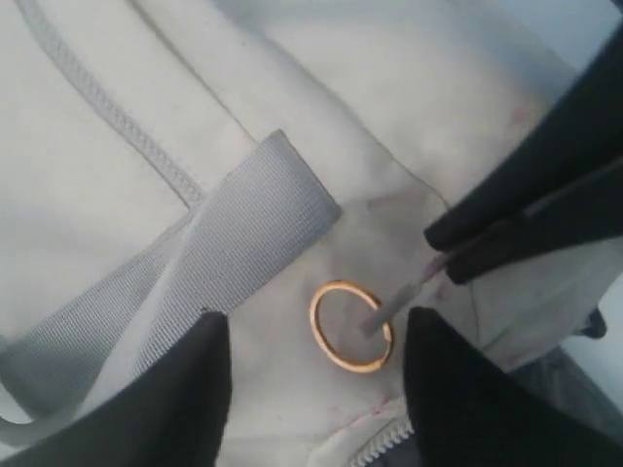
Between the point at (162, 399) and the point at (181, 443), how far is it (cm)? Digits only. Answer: 0.8
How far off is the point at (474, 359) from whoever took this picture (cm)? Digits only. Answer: 9.1
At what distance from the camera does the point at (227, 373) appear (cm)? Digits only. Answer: 11.0
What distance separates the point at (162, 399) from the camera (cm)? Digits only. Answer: 7.7
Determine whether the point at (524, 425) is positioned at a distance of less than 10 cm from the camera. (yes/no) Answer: Yes.
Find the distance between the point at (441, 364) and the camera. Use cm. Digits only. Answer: 9.2
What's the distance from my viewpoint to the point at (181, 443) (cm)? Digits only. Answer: 7.8
